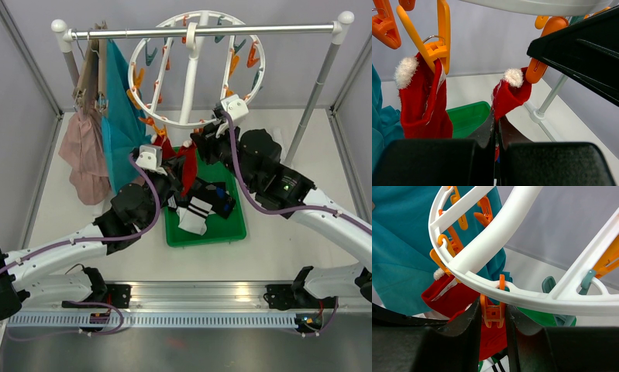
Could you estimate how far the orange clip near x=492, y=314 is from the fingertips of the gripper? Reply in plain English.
About 2.1 centimeters straight-line.

